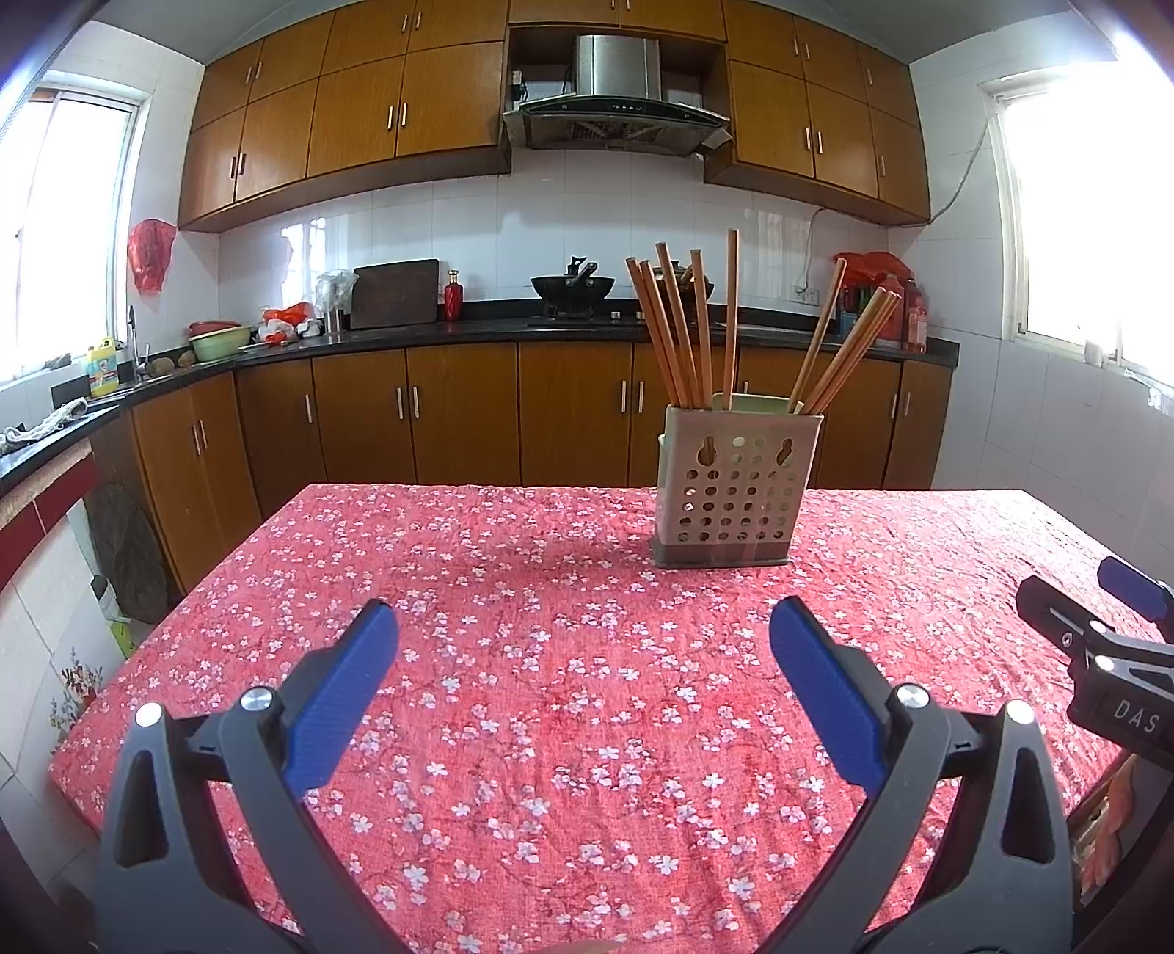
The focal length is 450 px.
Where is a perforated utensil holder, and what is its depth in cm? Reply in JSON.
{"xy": [735, 472], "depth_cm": 35.7}
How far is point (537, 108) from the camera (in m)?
1.213
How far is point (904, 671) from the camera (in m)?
0.245
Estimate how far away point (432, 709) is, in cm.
23.4
